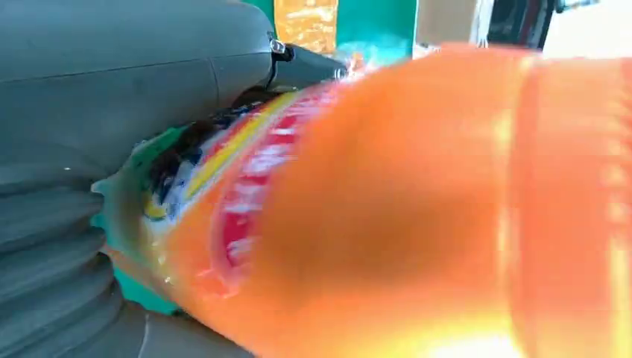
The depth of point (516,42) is 1.7 m.
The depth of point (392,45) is 0.6 m.
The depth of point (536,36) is 1.7 m.
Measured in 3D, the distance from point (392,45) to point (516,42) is 1.5 m.
